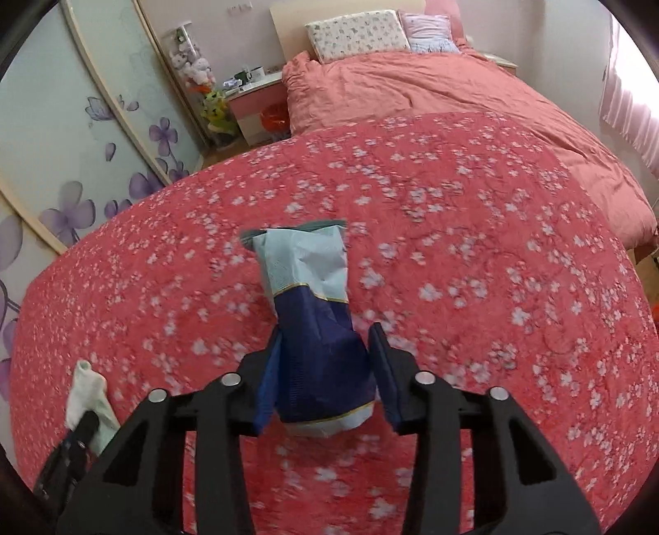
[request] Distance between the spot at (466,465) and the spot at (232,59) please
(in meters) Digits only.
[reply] 2.209
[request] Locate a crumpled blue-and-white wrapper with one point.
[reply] (309,296)
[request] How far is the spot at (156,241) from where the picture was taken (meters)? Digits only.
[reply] 0.202
